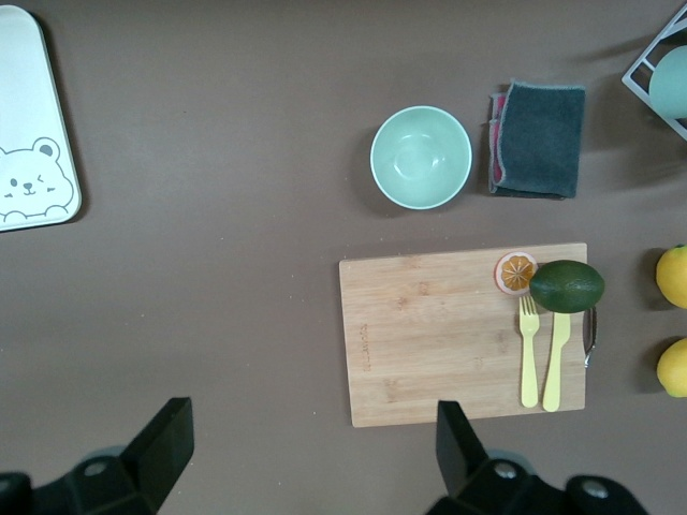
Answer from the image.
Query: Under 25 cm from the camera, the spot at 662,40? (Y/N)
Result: N
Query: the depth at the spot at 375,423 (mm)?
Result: about 582 mm
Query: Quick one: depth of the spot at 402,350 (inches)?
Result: about 22.2 in
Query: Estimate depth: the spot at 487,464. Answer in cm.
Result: about 10.9 cm
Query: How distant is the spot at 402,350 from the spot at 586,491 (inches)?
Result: about 18.7 in
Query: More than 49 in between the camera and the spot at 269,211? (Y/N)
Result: N
